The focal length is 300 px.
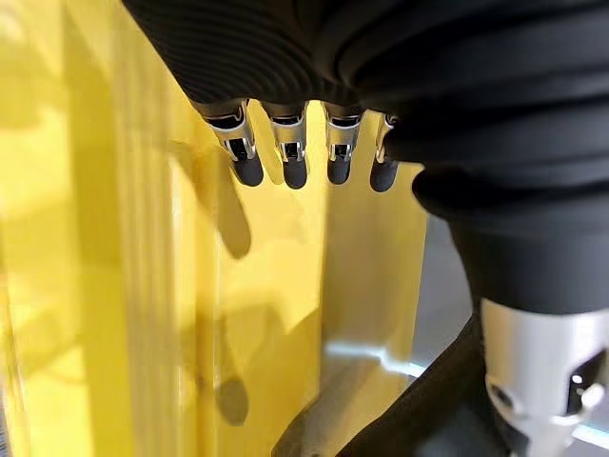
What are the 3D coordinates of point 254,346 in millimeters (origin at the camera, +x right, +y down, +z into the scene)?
(-34, 61, 181)

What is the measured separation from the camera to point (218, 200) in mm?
145

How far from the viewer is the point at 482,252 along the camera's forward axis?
2.40 inches

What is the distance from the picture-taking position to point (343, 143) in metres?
0.142

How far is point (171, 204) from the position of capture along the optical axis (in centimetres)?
12.6

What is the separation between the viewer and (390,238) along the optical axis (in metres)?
0.315

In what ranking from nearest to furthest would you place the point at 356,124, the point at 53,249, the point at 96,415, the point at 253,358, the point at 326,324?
the point at 356,124
the point at 253,358
the point at 326,324
the point at 53,249
the point at 96,415

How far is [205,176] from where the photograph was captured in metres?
0.137

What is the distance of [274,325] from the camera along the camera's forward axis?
0.635ft

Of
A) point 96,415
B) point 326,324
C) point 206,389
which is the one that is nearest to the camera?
point 206,389

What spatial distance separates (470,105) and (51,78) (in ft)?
1.585

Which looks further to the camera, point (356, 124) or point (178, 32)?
point (356, 124)

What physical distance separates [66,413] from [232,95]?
521mm

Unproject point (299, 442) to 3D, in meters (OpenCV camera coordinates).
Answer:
(-0.009, 0.152, 0.233)

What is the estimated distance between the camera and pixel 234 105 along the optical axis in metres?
0.098

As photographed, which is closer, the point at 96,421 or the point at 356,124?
the point at 356,124

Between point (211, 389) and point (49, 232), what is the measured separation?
1.156 ft

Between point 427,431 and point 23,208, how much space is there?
0.456 meters

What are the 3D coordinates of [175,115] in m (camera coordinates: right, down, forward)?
(-0.054, -0.052, 0.119)

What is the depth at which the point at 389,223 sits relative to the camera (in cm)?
30.7

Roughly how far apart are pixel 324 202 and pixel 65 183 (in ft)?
1.179

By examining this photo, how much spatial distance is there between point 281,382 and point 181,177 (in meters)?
0.152

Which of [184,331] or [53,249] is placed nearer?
[184,331]
